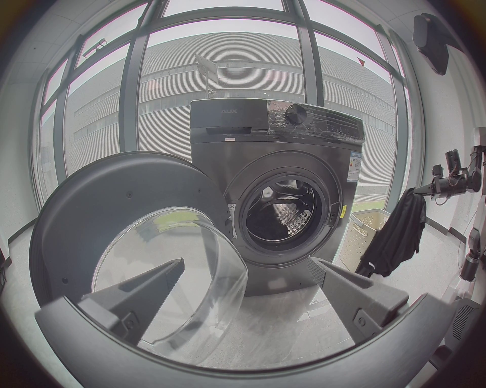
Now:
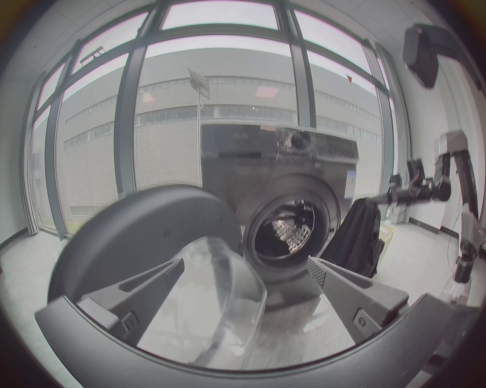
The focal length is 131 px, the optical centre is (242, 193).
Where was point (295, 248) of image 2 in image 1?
[294, 233]
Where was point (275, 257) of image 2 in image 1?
[271, 239]
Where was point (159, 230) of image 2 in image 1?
[123, 189]
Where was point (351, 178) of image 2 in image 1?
[355, 161]
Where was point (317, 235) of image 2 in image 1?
[316, 219]
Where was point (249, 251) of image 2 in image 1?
[241, 230]
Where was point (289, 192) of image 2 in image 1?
[284, 170]
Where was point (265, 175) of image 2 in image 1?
[256, 151]
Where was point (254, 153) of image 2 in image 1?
[244, 128]
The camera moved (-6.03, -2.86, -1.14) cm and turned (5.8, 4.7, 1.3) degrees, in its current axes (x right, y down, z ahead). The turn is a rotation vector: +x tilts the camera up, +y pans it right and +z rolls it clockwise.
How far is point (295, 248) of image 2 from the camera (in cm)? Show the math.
Same point in image 1: (294, 233)
Lens distortion: too large to triangulate
Depth ≈ 56.5 cm
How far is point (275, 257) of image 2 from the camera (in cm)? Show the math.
Same point in image 1: (271, 239)
Lens distortion: too large to triangulate
Depth ≈ 55.3 cm
